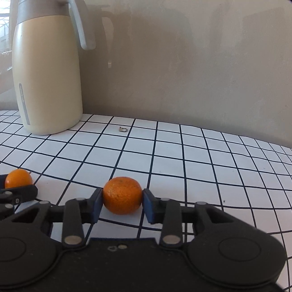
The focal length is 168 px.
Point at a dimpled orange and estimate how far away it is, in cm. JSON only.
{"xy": [122, 194], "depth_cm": 12.9}
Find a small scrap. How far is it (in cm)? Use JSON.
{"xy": [123, 129], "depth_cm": 30.8}
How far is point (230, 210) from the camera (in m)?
0.161
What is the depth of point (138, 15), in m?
0.243
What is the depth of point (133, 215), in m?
0.164
